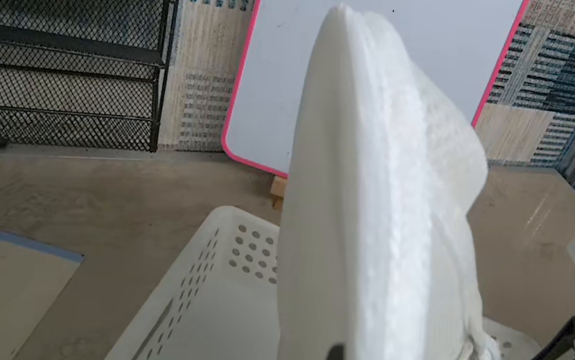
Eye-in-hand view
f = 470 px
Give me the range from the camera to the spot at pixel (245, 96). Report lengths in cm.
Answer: approximately 51.9 centimeters
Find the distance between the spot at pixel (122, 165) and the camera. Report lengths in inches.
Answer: approximately 24.0 inches
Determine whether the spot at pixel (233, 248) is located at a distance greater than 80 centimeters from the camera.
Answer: nope
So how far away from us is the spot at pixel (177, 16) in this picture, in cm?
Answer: approximately 53.7 centimeters
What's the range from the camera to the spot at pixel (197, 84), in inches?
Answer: approximately 23.5 inches
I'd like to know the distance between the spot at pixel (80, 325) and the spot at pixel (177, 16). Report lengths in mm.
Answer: approximately 301 millimeters
